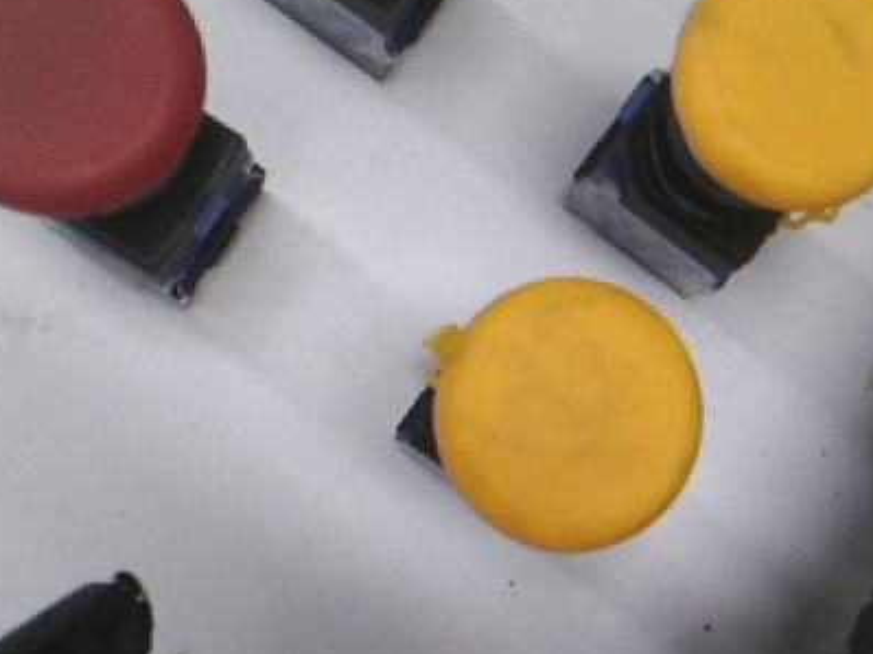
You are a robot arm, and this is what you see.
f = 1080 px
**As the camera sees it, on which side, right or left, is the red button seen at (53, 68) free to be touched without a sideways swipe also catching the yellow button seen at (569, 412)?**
left

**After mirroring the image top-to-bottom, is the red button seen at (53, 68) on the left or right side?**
left

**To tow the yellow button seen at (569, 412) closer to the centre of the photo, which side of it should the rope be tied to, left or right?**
left

